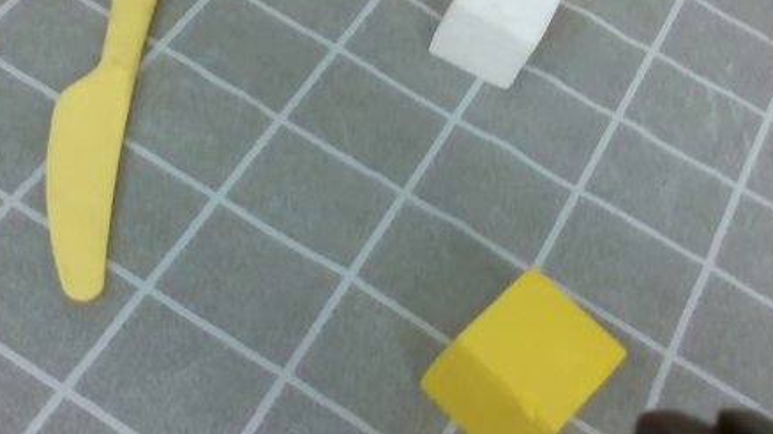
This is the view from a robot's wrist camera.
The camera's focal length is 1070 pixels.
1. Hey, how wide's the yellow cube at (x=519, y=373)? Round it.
2 inches
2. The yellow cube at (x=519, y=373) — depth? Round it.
11 inches
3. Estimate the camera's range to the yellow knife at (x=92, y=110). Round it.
13 inches
